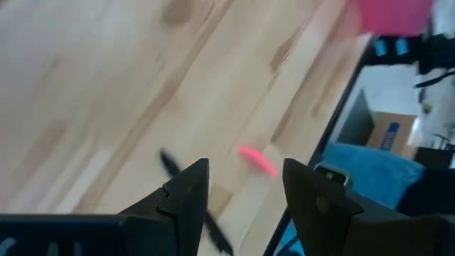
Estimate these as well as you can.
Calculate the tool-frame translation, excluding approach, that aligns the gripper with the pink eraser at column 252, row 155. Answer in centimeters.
right 1.2, down 4.7
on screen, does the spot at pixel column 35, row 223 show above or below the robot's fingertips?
below
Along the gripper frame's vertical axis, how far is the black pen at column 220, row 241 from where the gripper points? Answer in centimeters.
down 13.4
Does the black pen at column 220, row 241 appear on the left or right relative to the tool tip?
left
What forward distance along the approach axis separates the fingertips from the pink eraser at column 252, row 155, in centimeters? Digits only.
11.3
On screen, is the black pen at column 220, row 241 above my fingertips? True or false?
false
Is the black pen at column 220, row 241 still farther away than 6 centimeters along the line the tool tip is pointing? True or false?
true
